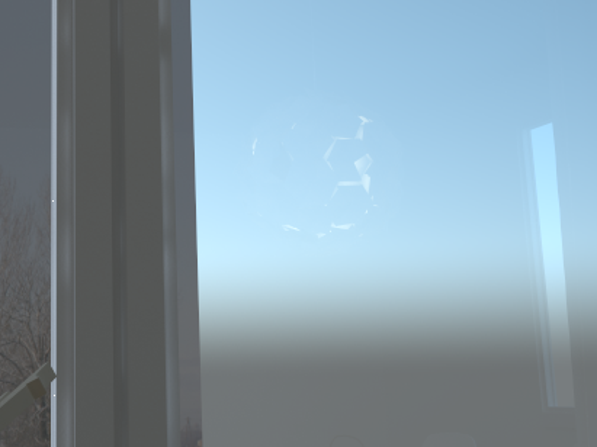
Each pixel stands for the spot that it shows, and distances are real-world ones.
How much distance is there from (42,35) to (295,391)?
0.76 metres

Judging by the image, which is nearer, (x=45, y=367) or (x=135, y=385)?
(x=45, y=367)

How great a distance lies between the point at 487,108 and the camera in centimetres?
251

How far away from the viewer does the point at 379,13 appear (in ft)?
8.07

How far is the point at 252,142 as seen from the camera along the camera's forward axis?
2.33 metres

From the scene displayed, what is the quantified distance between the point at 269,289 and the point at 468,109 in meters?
0.53

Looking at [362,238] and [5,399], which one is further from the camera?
[362,238]

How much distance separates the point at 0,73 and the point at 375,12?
0.73 metres

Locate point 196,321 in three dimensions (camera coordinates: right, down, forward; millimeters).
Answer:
(-176, 167, 2258)

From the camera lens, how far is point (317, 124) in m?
2.38

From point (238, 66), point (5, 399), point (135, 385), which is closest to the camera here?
point (5, 399)

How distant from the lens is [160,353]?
2.20m

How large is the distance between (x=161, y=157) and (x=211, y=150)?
0.32ft

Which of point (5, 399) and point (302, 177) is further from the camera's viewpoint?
point (302, 177)

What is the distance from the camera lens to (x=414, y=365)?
7.85 feet

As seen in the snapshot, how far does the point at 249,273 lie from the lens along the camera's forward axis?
90.7 inches

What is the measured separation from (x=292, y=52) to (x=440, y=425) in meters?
0.71

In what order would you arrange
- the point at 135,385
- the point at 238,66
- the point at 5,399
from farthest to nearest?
the point at 238,66
the point at 135,385
the point at 5,399

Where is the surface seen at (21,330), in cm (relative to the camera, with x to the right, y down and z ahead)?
(-46, 18, 215)

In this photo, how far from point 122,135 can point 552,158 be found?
85 cm

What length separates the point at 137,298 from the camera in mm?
2193

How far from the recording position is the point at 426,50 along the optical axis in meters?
2.48

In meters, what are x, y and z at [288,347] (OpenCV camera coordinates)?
(-0.02, 0.21, 2.31)
